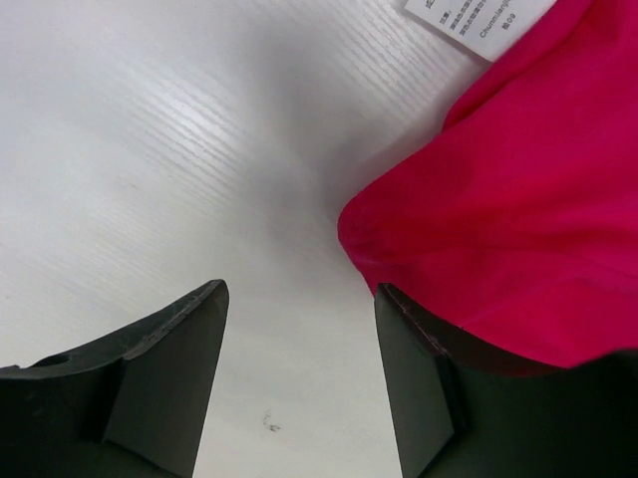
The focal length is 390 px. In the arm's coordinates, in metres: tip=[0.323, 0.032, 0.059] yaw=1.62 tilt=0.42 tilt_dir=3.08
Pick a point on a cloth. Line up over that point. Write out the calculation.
Cloth: at (503, 226)
Spot straight below the gripper: (298, 238)
Gap right in the picture ≈ 0.093 m
Gap up in the picture ≈ 0.011 m
Picture right, in the arm's axes = (cos(yaw), sin(yaw)) = (cos(1.62), sin(1.62)) = (-0.049, 0.999)
Picture up, in the arm's axes = (-sin(yaw), cos(yaw)) = (-0.999, -0.049)
Move = gap right × picture right + gap up × picture up = 0.093 × (-0.049, 0.999) + 0.011 × (-0.999, -0.049) = (-0.016, 0.092) m
Target = tip + move = (0.323, 0.032) + (-0.016, 0.092) = (0.307, 0.124) m
Distance to move = √((-0.016)² + 0.092²) = 0.093 m
Lined up already (within 0.02 m)? 0.093 ≥ 0.02, so no
